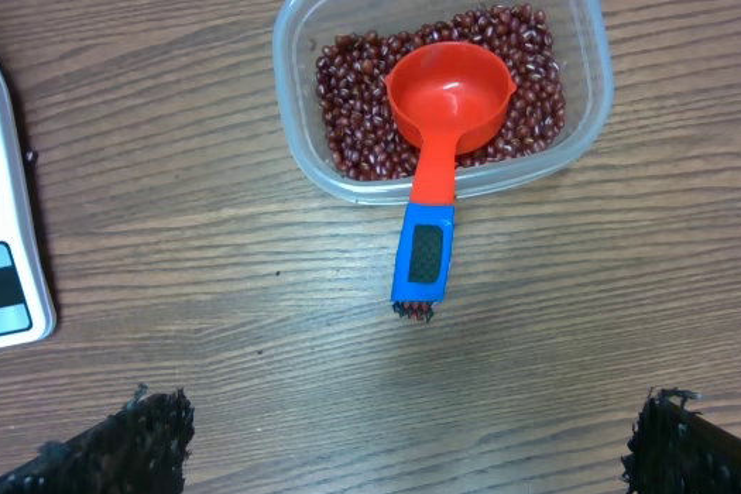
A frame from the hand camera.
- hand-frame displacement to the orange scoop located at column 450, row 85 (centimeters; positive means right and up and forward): [1.8, 4.9, 20.8]
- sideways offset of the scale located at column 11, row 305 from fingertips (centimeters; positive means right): -24.8
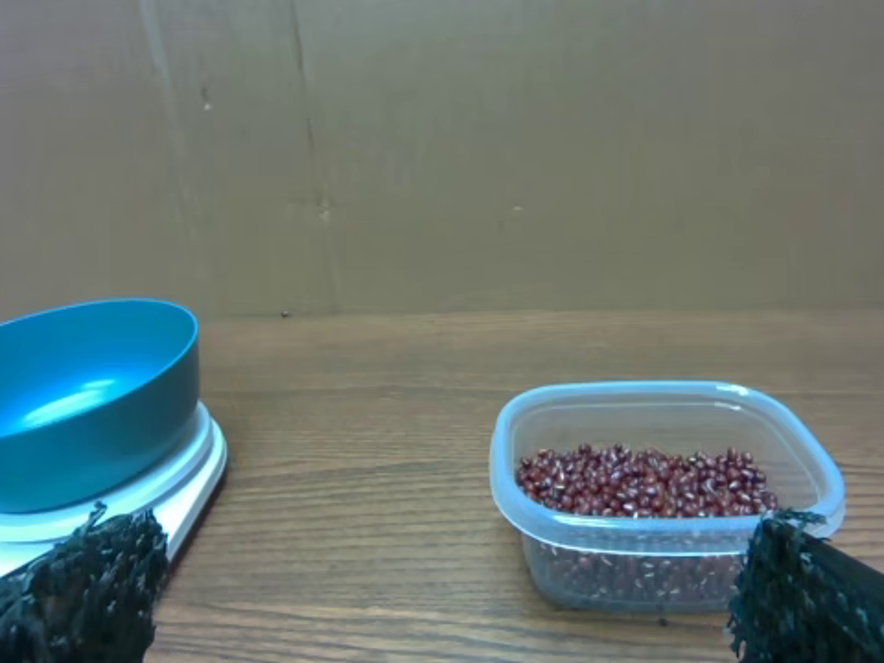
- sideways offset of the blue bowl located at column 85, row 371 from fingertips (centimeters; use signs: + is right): -27.0
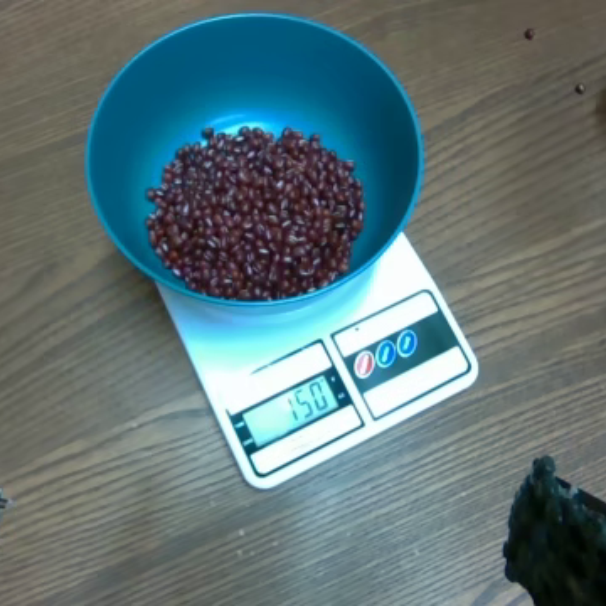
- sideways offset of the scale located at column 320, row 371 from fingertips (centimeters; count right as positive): 3.4
